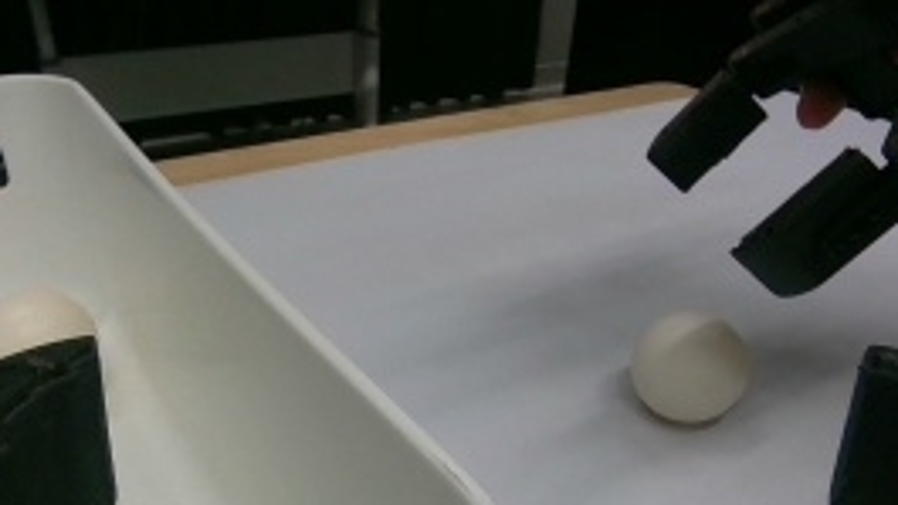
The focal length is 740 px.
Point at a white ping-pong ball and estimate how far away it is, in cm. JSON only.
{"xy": [689, 367], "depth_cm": 24.9}
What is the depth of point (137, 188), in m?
0.210
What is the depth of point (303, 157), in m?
0.530
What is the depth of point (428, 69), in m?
2.362
